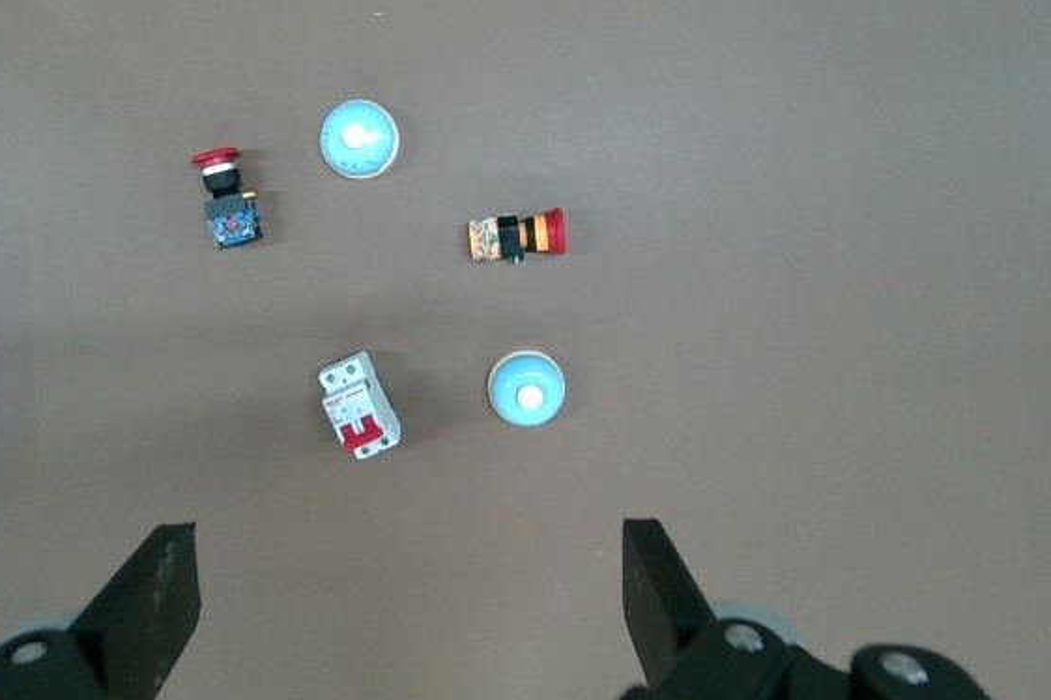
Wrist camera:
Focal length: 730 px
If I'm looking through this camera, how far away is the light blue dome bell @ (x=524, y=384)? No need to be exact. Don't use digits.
five hundred eighty-seven millimetres
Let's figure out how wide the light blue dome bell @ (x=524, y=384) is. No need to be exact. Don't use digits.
sixty-one millimetres
